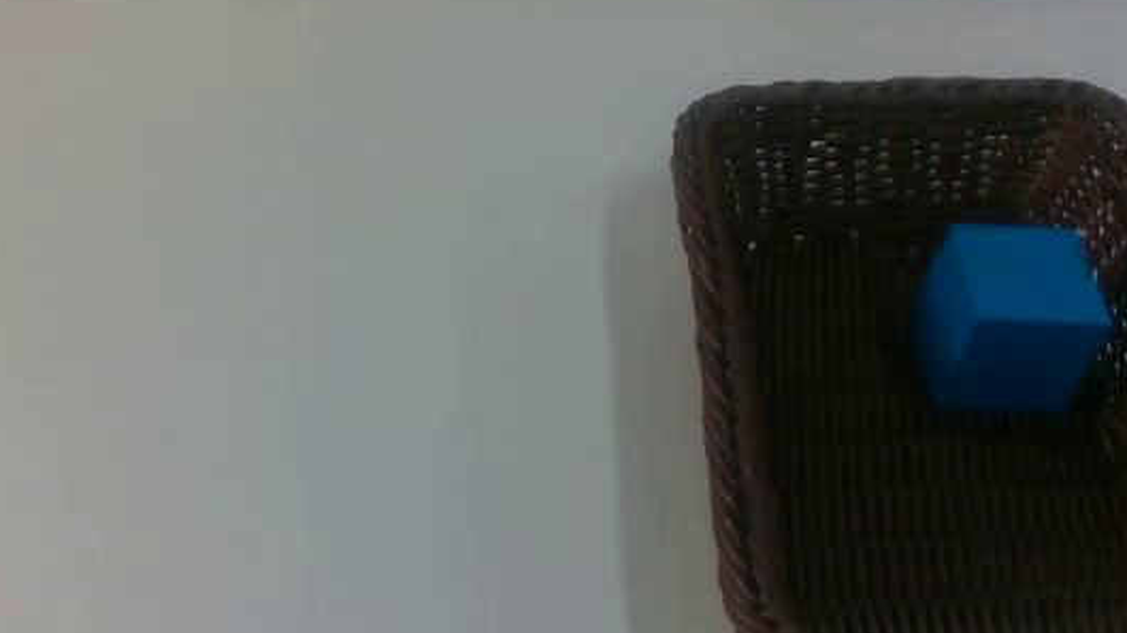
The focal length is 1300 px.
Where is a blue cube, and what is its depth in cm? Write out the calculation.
Position in the image: (1008, 318)
Edges: (1010, 413), (1015, 227)
Apparent span = √((1015 - 1010)² + (413 - 227)²) = 186 px
Physical span ≈ 7.0 cm
Depth = focal length × physical span / apparent span = 1300 × 7.0 / 186 = 48.9 cm
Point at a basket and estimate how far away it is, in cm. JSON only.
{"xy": [706, 342], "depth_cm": 46.6}
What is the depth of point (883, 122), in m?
0.561
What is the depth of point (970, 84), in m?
0.560
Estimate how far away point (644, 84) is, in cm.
68.2
